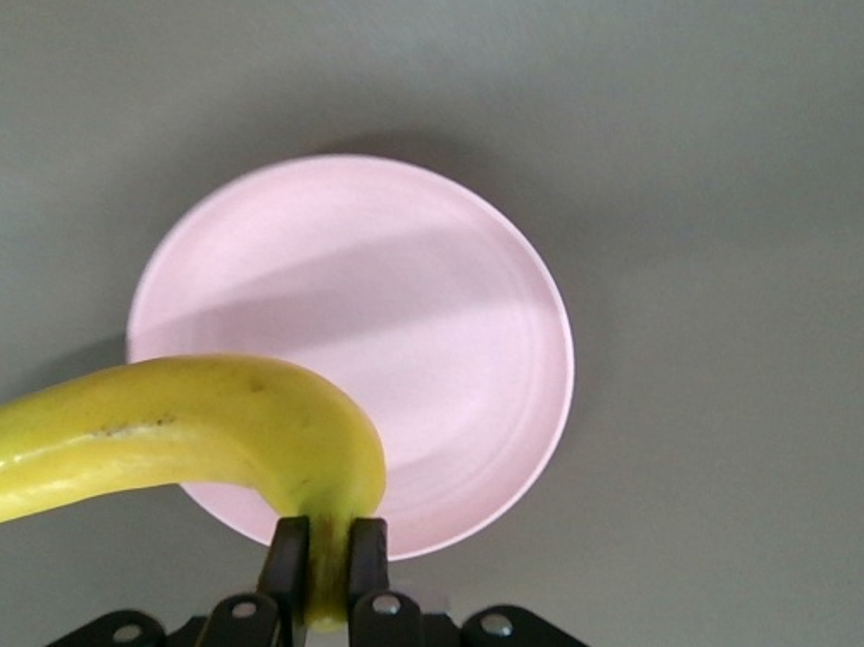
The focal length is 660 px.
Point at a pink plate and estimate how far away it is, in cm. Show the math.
Pixel: (367, 272)
Endpoints: (203, 202), (546, 461)
Apparent size = sqrt((546 - 203)^2 + (461 - 202)^2) = 430 px
Real size: about 19.5 cm
Distance from the camera = focal length * real size / apparent size = 660 * 19.5 / 430 = 29.9 cm
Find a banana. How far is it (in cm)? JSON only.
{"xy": [258, 422], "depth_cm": 16.6}
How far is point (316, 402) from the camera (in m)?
0.168
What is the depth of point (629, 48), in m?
0.270
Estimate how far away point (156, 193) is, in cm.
30.0
